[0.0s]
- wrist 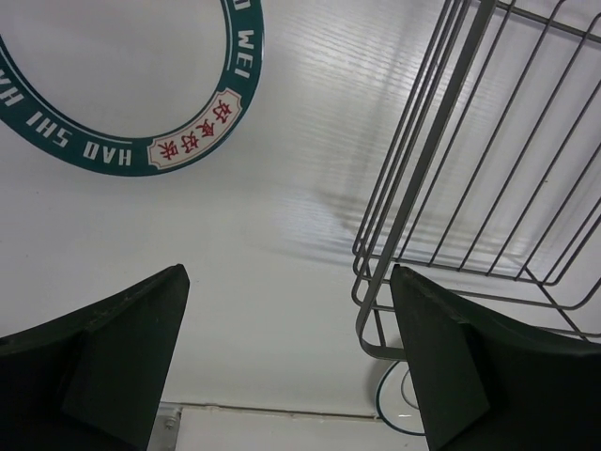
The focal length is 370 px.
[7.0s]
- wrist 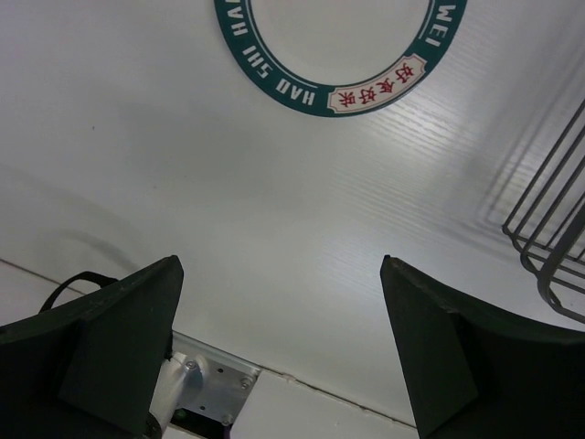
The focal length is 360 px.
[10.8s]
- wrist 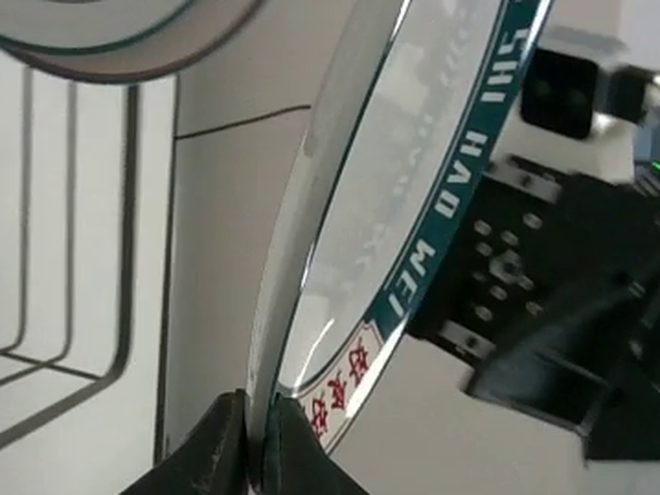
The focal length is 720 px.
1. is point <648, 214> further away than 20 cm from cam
yes
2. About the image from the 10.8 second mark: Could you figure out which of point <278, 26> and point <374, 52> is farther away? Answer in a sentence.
Of point <278, 26> and point <374, 52>, the camera is farther from point <278, 26>.
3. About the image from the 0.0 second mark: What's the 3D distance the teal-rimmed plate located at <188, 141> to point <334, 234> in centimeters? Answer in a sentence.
The estimated distance from point <334, 234> to the teal-rimmed plate located at <188, 141> is 13.9 cm.
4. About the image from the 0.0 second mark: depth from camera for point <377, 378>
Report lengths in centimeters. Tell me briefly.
Looking through the camera, point <377, 378> is about 41.4 cm away.
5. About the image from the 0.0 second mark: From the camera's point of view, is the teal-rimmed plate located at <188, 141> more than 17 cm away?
yes
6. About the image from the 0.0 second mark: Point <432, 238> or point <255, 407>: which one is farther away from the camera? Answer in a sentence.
Between point <255, 407> and point <432, 238>, the one that lies farther from the camera is point <255, 407>.
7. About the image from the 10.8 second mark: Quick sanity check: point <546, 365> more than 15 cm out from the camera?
yes
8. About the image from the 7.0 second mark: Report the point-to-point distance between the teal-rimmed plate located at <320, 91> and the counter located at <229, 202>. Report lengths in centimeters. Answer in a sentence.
The estimated distance from the counter located at <229, 202> to the teal-rimmed plate located at <320, 91> is 12.5 cm.
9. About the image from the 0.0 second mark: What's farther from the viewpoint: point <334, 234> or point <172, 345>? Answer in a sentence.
Of the pair point <334, 234> and point <172, 345>, the one farther out is point <334, 234>.
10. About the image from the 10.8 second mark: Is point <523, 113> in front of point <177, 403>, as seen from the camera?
yes
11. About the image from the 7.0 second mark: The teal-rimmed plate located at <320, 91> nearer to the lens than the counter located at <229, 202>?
yes
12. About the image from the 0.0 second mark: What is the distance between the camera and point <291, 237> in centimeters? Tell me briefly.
Along the camera's viewing axis, point <291, 237> is 31.2 cm out.
